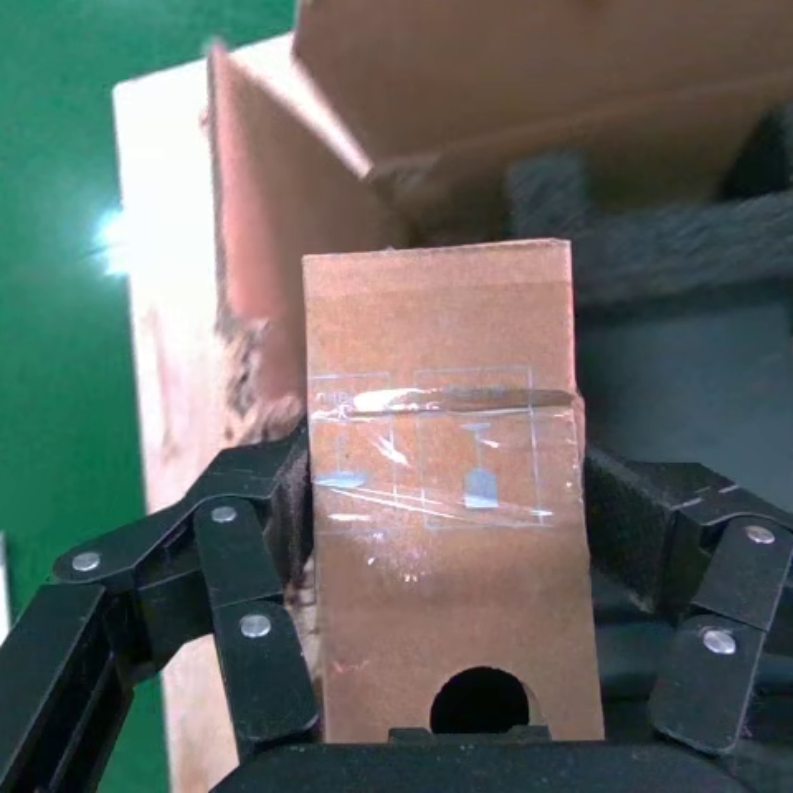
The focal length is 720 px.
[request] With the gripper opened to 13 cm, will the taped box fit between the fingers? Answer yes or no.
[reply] Yes.
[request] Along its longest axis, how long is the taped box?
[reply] Around 8.3 cm.
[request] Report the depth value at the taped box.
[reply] Around 13.7 cm.
